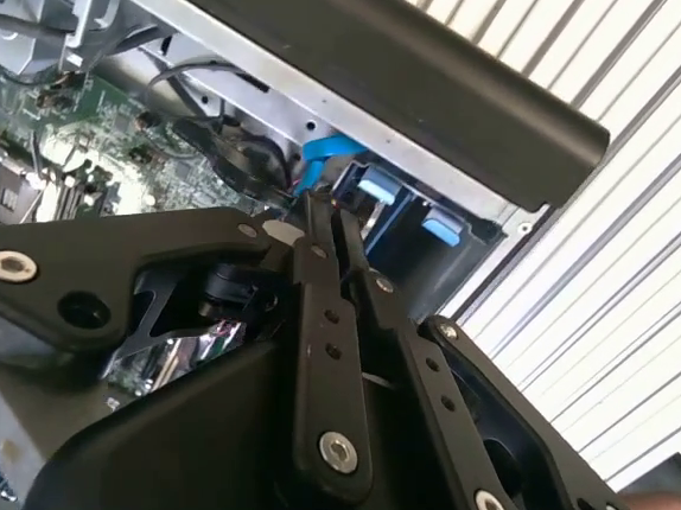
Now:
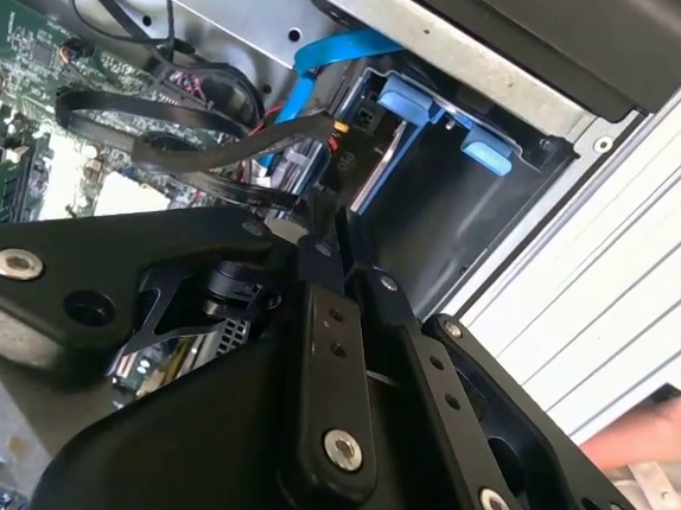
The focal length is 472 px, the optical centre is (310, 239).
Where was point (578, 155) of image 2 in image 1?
[506, 235]
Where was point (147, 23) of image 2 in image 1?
[205, 101]
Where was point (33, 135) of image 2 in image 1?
[106, 184]
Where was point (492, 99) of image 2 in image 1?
[438, 190]
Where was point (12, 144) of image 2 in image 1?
[90, 190]
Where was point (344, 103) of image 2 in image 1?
[336, 183]
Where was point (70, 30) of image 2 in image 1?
[145, 105]
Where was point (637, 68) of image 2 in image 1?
[543, 175]
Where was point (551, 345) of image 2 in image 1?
[551, 405]
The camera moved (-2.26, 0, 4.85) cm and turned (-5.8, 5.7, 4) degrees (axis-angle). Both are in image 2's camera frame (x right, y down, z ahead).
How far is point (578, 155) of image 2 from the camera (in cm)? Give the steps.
In image 1: (506, 235)
Lens distortion: small
With the camera's turn undone = (506, 235) rotated by (5.8, -5.7, -4) degrees = (452, 176)
Shift in x = 452 - 578 = -126 px
Pixels from centre = 452 - 310 = 142 px
Depth = (focal length · move right - pixels from centre · move ahead) / shift = (472 · (-2.26) - 142 · 4.85) / (-126) = (-1066.72 - 688.7) / (-126) = -1755.42 / (-126) = 13.9 cm
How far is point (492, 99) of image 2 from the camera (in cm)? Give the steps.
In image 1: (438, 190)
Lens distortion: small
With the camera's turn undone = (438, 190) rotated by (5.8, -5.7, -4) degrees = (385, 135)
Shift in x = 385 - 492 = -107 px
Pixels from centre = 385 - 310 = 75 px
Depth = (focal length · move right - pixels from centre · move ahead) / shift = (472 · (-2.26) - 75 · 4.85) / (-107) = (-1066.72 - 363.75) / (-107) = -1430.47 / (-107) = 13.4 cm
